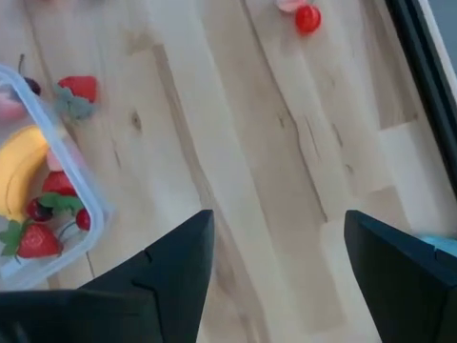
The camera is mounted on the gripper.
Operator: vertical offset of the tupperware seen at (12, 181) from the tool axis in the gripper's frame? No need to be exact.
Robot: Down: 5 cm.
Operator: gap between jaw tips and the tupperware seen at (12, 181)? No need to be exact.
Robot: Approximately 28 cm.
